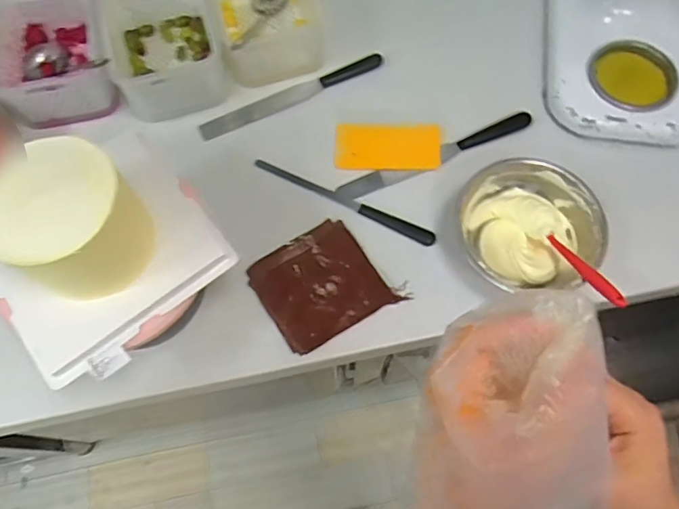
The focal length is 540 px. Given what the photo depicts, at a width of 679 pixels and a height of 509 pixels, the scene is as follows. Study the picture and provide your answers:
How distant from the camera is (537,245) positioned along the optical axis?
28.30 inches

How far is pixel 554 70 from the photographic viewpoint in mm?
832

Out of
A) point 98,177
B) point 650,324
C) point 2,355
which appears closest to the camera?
point 98,177

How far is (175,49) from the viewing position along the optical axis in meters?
0.856

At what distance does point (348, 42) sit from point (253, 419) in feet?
3.096

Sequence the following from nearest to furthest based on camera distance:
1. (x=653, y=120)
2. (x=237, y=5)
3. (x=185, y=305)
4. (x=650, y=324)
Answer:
(x=185, y=305) < (x=653, y=120) < (x=237, y=5) < (x=650, y=324)

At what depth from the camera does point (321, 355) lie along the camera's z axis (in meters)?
0.689

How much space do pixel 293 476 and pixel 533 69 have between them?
3.470 ft

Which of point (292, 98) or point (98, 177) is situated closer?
point (98, 177)

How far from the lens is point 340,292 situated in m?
0.712

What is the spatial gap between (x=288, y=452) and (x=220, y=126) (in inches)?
33.18

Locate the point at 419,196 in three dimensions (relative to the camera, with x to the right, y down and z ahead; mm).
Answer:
(117, -84, 783)

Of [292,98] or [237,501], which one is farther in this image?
[237,501]

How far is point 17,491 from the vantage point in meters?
1.325

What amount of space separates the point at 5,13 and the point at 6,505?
44.99 inches

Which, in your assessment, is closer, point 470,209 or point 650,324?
point 470,209

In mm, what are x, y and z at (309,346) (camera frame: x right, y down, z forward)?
(-39, 117, 683)

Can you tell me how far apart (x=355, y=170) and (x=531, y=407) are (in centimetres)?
59.5

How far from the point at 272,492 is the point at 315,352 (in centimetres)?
80.0

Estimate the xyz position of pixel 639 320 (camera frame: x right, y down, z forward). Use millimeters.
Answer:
(733, 161, 1310)

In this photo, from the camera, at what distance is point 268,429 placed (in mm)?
1361

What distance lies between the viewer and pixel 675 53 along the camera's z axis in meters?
0.830

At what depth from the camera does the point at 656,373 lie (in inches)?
52.41
